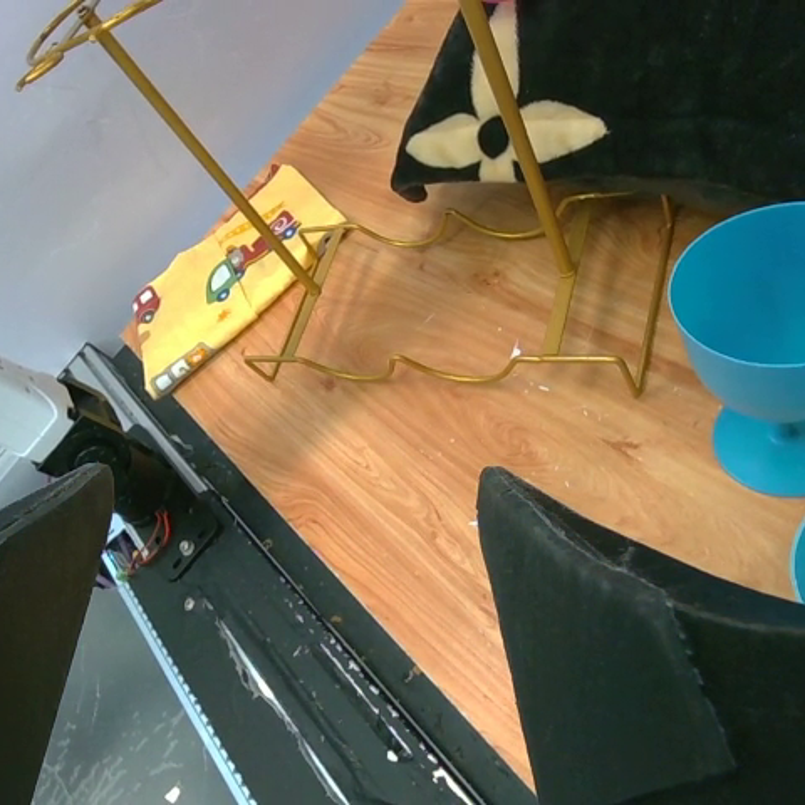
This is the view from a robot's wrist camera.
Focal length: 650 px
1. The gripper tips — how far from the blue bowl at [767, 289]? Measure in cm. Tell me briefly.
Around 28.6 cm, I'd say.
